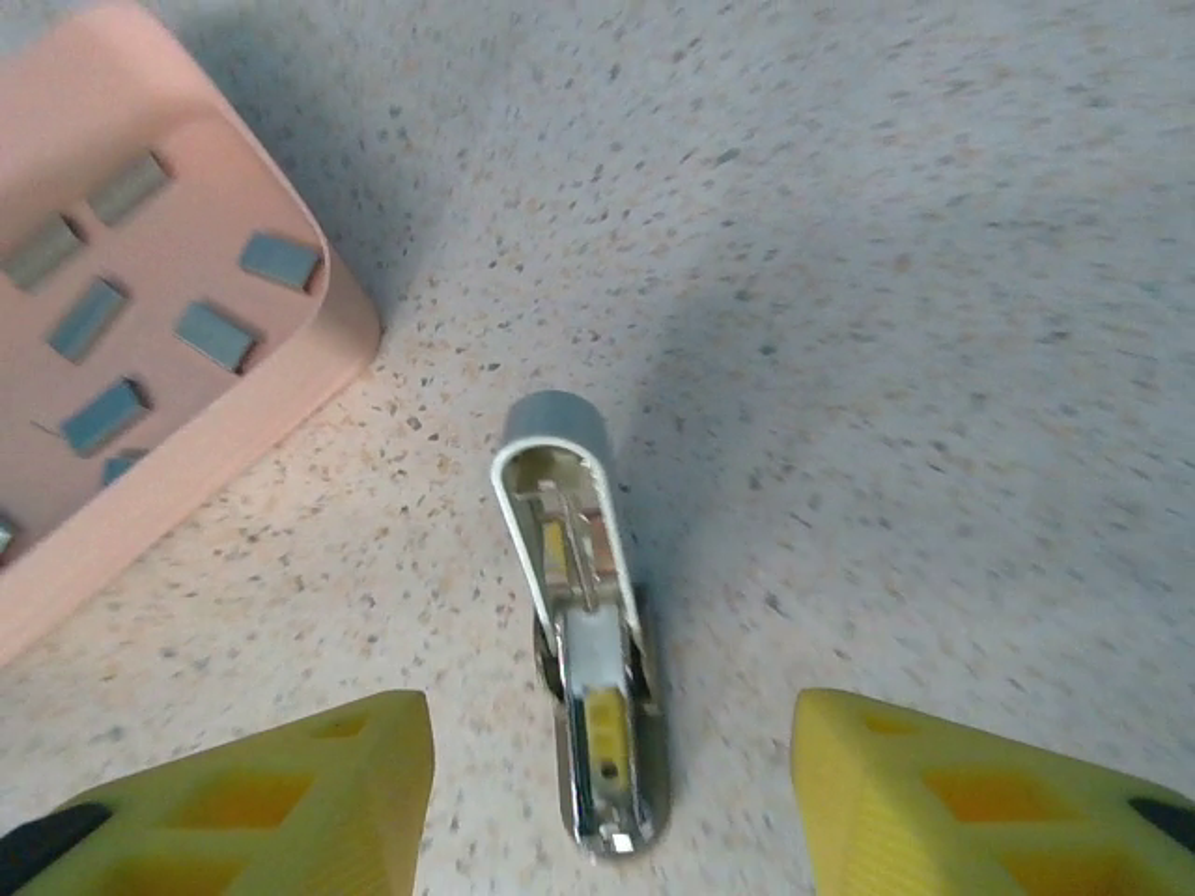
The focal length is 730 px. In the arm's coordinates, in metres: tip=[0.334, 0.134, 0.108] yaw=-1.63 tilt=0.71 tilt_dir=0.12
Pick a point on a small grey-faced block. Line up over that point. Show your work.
Small grey-faced block: pixel (118, 406)
Where the gripper would land: (664, 684)
Error right in the image ≈ -0.166 m
Error up in the image ≈ 0.080 m
Image right, in the arm's axes = (cos(yaw), sin(yaw)) = (cos(-1.63), sin(-1.63)) = (-0.059, -0.998)
Image up, in the arm's axes = (-sin(yaw), cos(yaw)) = (0.998, -0.059)
Move = error right × image right + error up × image up = -0.166 × (-0.059, -0.998) + 0.080 × (0.998, -0.059) = (0.090, 0.161) m
Target = tip + move = (0.334, 0.134) + (0.090, 0.161) = (0.424, 0.295) m
Length of the move = √(0.090² + 0.161²) = 0.184 m
Already lined up (within 0.02 m)? 0.184 ≥ 0.02, so no
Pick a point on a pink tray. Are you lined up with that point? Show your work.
Pink tray: pixel (105, 92)
Where the gripper would land: (664, 684)
Error right in the image ≈ -0.167 m
Error up in the image ≈ 0.175 m
Image right, in the arm's axes = (cos(yaw), sin(yaw)) = (cos(-1.63), sin(-1.63)) = (-0.059, -0.998)
Image up, in the arm's axes = (-sin(yaw), cos(yaw)) = (0.998, -0.059)
Move = error right × image right + error up × image up = -0.167 × (-0.059, -0.998) + 0.175 × (0.998, -0.059) = (0.185, 0.156) m
Target = tip + move = (0.334, 0.134) + (0.185, 0.156) = (0.519, 0.290) m
Length of the move = √(0.185² + 0.156²) = 0.242 m
Lined up (within 0.02 m)? 0.242 ≥ 0.02, so no
